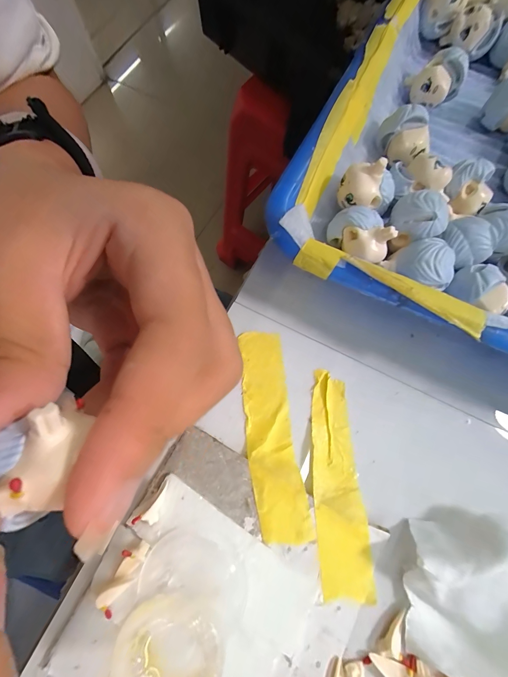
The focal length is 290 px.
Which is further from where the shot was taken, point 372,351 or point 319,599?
point 372,351

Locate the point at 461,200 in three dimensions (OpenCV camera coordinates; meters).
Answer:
(0.098, -0.065, 0.136)

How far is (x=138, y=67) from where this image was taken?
6.238 ft

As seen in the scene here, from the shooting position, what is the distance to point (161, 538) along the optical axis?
0.355 ft

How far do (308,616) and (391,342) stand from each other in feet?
0.359

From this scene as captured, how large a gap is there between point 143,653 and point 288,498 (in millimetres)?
61

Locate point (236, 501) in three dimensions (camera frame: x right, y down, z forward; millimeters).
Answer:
(-7, 64, 114)

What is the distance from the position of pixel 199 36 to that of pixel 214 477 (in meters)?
2.160

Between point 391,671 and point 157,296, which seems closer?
point 157,296

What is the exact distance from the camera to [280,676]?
0.099 meters

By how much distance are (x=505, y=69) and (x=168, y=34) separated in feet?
7.300

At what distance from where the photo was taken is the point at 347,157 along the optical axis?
14.1 cm

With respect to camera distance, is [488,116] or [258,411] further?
[488,116]

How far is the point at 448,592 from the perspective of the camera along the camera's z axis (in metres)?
0.102

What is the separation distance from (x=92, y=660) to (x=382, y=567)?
4.24 inches

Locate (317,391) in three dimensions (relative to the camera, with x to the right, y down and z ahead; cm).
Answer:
(2.8, 2.4, 12.9)

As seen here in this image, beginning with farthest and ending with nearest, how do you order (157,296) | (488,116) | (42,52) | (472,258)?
(42,52)
(488,116)
(472,258)
(157,296)

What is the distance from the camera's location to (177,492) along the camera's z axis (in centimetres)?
11.3

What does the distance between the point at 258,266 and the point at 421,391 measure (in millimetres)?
94

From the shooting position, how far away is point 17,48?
7.57 inches

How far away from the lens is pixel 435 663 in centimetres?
10.0

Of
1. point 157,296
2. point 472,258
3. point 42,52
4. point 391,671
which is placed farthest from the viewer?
point 42,52

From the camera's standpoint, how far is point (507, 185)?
153mm
